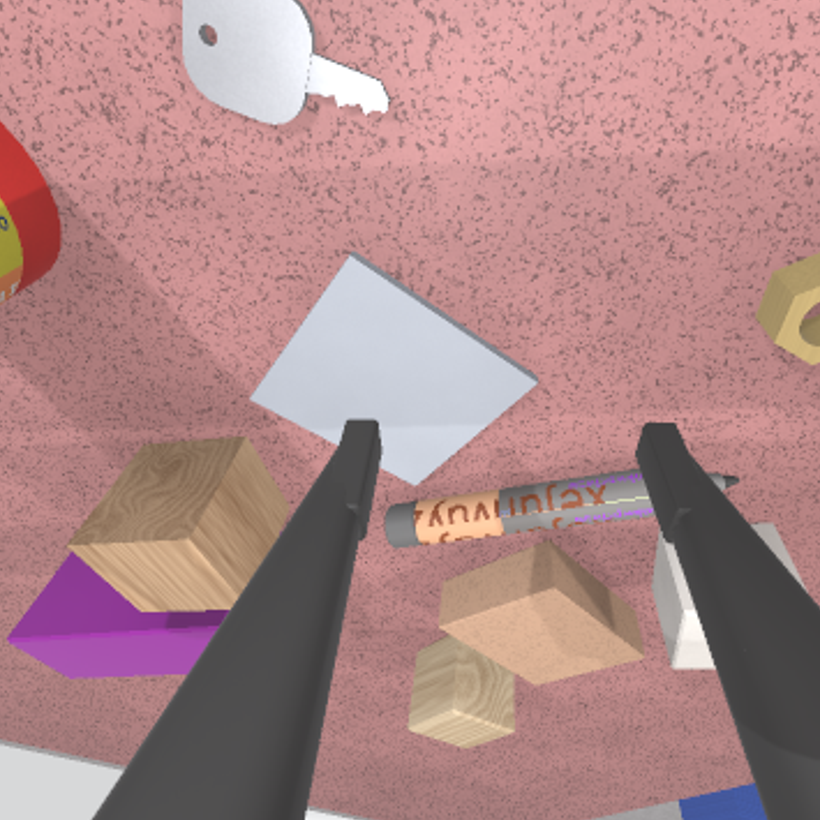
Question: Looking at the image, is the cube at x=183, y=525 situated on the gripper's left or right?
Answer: Left.

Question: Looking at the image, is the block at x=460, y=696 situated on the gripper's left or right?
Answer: Left.

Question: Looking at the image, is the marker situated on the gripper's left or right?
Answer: Right.

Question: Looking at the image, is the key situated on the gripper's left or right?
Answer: Left.

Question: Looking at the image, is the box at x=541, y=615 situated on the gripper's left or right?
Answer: Right.

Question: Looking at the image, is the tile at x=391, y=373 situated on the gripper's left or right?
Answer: Left.

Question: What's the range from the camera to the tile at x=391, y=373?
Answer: Close to 16.5 centimeters.

